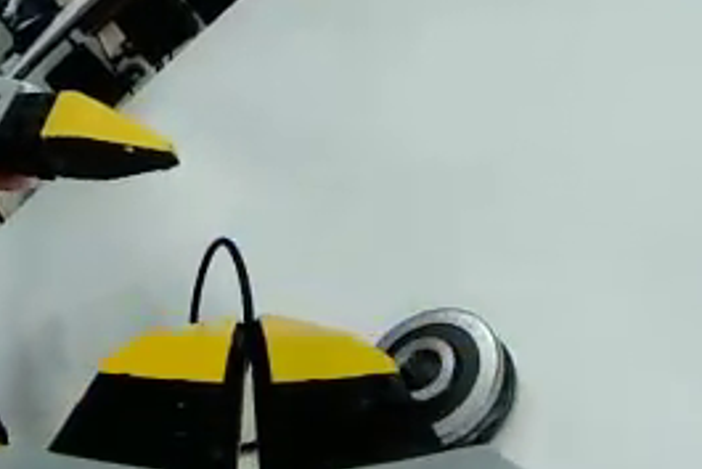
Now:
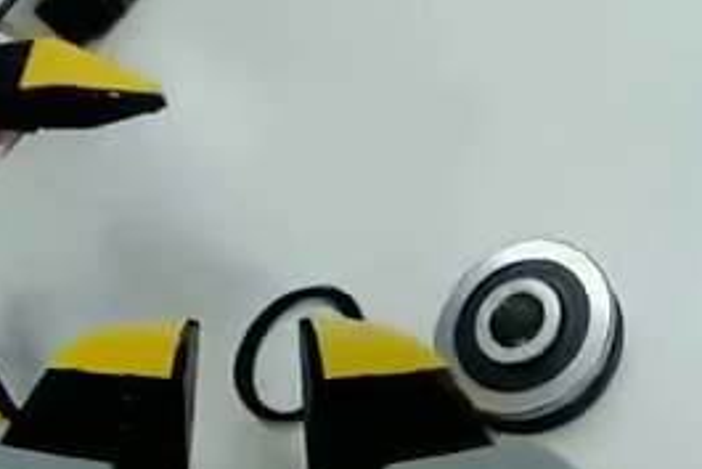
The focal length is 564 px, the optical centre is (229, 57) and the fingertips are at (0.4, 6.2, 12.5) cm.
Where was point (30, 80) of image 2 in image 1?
[51, 130]
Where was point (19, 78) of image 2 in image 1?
[41, 127]
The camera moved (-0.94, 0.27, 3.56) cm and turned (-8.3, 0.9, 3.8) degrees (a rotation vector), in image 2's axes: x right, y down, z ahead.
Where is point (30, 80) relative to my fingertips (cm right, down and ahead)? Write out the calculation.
Same point in image 1: (51, 130)
Lens distortion: too large to triangulate
Depth by eye ≈ 17.4 cm
Right of the camera ≈ -6.4 cm
Down from the camera ≈ 0.7 cm
From the fingertips = (right, down, depth) − fingertips = (-6.4, 0.7, 17.4) − (0.4, 6.2, 12.5) = (-6.8, -5.5, 4.9) cm
Between the fingers? no
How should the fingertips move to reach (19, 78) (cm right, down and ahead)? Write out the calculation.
Same point in image 1: (41, 127)
Lens distortion: too large to triangulate
Depth by eye ≈ 17.6 cm
Right of the camera ≈ -6.9 cm
Down from the camera ≈ 0.7 cm
From the fingertips = (right, down, depth) − fingertips = (-6.9, 0.7, 17.6) − (0.4, 6.2, 12.5) = (-7.3, -5.5, 5.1) cm
Between the fingers? no
